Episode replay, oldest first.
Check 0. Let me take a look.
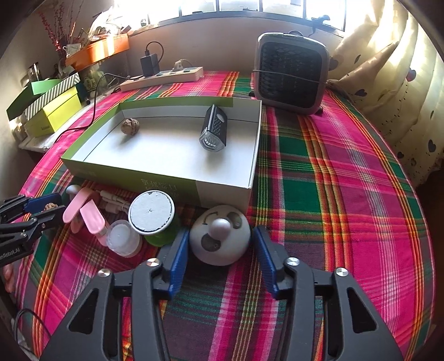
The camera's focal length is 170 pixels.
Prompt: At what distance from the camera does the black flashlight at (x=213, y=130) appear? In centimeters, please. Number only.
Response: 16.7

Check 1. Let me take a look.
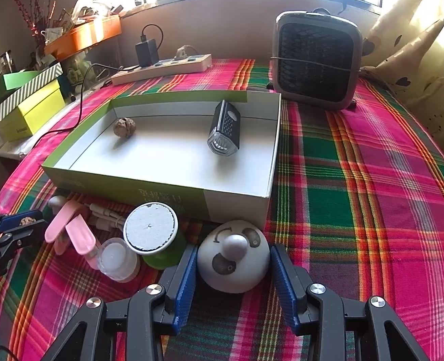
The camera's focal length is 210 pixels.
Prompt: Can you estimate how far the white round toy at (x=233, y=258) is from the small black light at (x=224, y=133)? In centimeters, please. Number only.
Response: 10.7

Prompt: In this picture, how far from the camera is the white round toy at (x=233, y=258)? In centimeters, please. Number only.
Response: 10.1

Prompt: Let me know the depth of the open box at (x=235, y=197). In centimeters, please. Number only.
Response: 11.8

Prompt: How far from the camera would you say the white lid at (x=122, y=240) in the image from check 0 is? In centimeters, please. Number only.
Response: 10.7

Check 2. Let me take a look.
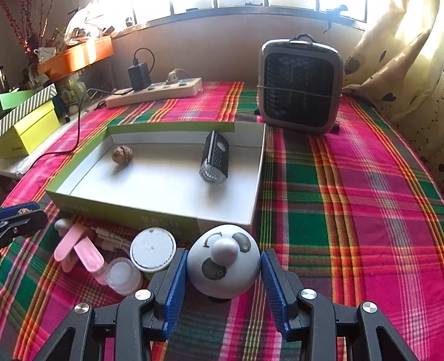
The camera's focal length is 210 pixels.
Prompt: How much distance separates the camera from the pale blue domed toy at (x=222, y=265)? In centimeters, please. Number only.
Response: 10.1

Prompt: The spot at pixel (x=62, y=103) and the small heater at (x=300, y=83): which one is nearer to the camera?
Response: small heater at (x=300, y=83)

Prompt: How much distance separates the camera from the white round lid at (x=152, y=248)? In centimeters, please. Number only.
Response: 13.3

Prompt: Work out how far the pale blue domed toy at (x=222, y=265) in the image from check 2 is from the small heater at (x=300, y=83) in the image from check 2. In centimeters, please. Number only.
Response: 24.3

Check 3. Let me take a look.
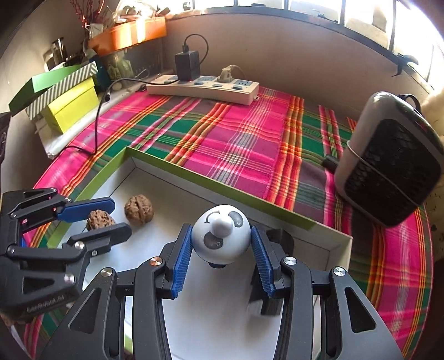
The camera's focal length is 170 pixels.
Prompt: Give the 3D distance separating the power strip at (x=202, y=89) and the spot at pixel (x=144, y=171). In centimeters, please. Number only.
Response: 20.4

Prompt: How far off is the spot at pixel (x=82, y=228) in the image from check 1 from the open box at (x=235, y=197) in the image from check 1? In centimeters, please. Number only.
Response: 11.2

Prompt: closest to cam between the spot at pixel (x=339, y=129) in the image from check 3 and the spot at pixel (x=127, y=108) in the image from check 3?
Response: spot at pixel (x=339, y=129) in the image from check 3

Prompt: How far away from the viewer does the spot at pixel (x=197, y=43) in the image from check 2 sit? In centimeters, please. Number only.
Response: 52.2

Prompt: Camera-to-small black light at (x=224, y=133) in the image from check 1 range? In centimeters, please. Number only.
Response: 17.4

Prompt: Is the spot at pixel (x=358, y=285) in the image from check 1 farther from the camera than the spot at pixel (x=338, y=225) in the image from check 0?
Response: No.

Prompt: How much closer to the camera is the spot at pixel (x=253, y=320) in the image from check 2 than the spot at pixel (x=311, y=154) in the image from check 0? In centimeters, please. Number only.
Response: 6.5

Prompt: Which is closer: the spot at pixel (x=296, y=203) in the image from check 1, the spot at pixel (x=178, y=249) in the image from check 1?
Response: spot at pixel (x=178, y=249) in the image from check 1

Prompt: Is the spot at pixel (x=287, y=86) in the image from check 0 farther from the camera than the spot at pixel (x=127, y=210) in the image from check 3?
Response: Yes.

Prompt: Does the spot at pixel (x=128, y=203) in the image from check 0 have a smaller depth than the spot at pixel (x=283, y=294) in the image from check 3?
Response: No.

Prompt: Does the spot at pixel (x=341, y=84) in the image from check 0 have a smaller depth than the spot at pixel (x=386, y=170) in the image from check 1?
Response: No.

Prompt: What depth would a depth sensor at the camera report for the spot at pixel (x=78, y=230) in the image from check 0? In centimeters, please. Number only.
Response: 12.3

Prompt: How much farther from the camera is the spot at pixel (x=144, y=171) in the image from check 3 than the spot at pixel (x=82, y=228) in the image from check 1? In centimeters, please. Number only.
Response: 6.4

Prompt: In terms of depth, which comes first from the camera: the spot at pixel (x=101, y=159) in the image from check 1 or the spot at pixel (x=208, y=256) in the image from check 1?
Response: spot at pixel (x=208, y=256) in the image from check 1

